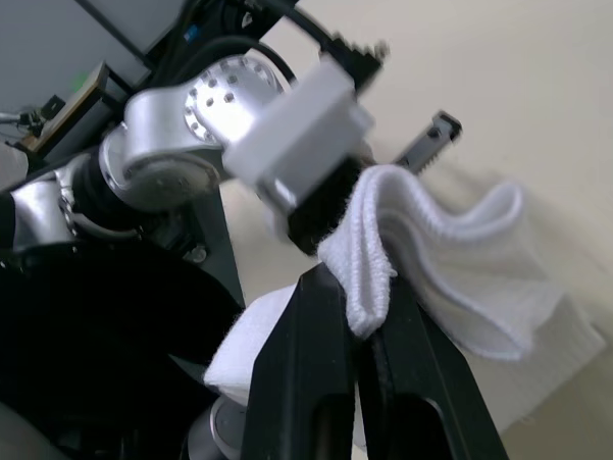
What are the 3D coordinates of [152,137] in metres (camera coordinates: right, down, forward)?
(-0.084, -0.050, 0.218)

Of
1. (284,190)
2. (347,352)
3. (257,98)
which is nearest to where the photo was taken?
(347,352)

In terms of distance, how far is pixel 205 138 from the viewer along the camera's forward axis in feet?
0.689

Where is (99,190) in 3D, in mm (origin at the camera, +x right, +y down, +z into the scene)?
(-132, -25, 255)

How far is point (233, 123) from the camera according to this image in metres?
0.194

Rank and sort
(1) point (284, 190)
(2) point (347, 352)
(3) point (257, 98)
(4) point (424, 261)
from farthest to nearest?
(3) point (257, 98), (1) point (284, 190), (4) point (424, 261), (2) point (347, 352)

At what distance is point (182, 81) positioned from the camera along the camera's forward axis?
0.230 metres

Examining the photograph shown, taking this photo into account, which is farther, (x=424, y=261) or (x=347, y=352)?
(x=424, y=261)

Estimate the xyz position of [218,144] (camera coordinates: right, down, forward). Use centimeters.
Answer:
(-4.6, -4.4, 20.8)

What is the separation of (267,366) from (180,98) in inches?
7.62

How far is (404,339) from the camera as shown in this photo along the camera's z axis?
0.062m

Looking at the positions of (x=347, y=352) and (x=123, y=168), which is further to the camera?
(x=123, y=168)

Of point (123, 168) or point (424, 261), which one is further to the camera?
point (123, 168)

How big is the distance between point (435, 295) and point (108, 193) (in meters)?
0.231

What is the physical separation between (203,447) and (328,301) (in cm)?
35.2

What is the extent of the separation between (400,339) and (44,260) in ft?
0.955

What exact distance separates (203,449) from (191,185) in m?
0.250

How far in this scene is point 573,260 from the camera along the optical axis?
16.3 cm

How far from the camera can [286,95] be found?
123mm

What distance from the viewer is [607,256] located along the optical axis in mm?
156

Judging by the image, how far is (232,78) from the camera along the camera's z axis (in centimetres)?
20.1

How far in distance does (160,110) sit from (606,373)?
0.765 ft

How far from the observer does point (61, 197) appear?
281mm
